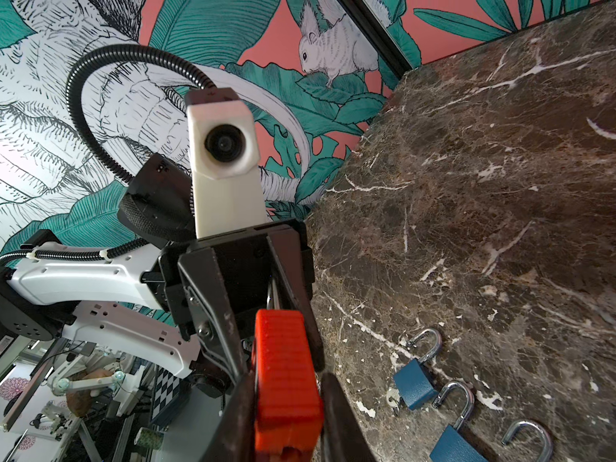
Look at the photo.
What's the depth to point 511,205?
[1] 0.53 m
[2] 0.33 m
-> [2]
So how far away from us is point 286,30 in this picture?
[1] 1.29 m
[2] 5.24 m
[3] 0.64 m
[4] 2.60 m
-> [3]
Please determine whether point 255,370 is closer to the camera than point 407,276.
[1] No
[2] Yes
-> [2]
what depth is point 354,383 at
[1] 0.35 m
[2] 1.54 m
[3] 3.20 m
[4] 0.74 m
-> [1]
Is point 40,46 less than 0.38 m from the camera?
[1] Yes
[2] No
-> [2]
